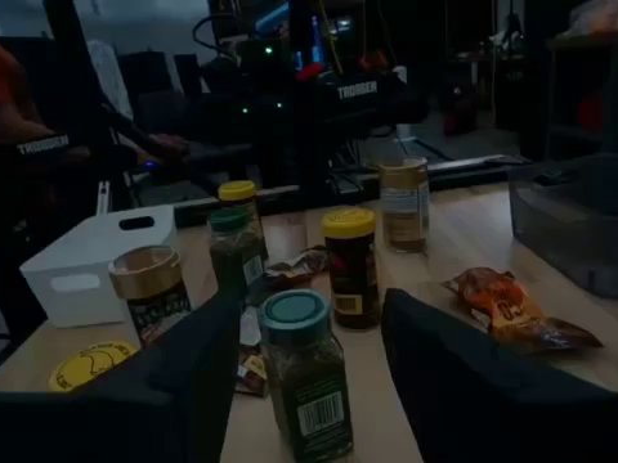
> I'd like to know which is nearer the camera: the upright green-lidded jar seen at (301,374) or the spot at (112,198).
The upright green-lidded jar seen at (301,374).
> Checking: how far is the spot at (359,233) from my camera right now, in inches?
Around 14.2 in.
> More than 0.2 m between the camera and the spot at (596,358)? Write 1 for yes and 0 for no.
1
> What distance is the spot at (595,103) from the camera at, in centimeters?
Around 286.1 cm.
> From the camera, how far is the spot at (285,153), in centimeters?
Around 73.7 cm.
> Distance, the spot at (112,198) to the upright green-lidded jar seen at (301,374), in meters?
Around 0.633 m.
